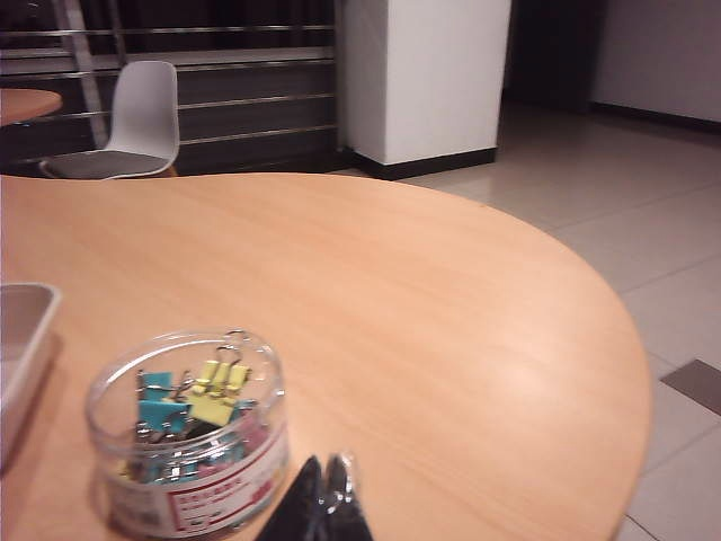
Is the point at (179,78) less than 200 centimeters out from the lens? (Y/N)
N
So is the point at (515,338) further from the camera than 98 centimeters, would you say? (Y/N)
N
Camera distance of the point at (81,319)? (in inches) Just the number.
17.8
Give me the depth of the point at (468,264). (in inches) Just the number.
21.3
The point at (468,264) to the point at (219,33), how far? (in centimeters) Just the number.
312.5
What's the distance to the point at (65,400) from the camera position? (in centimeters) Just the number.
35.6
